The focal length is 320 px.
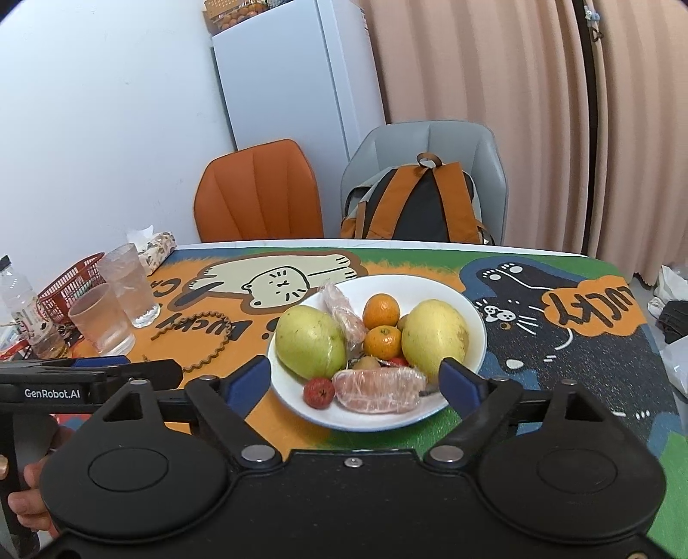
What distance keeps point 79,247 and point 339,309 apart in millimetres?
863

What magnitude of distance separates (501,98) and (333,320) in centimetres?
137.7

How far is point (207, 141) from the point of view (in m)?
1.097

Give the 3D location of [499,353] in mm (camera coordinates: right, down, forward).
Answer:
(148, 71, 297)

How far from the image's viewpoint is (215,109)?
1.097 metres

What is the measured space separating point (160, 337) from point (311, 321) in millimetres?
294

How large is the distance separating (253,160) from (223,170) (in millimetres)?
120

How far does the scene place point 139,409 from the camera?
0.239ft

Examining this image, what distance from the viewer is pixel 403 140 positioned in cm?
85.4

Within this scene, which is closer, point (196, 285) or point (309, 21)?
point (196, 285)

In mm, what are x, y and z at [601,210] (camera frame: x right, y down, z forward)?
(1207, -354, 1180)

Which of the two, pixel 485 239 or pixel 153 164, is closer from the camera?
pixel 485 239

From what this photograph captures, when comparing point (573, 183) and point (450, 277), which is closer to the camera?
point (450, 277)

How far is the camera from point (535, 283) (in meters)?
0.376

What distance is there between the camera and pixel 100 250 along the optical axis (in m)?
0.738

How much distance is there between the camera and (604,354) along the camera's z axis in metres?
0.253

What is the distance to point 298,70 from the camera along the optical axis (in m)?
0.954

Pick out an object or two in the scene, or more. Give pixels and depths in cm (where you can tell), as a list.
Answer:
- backpack [422, 206]: 73.4 cm
- red lychee-like fruit [319, 392]: 25.5 cm
- red basket [69, 284]
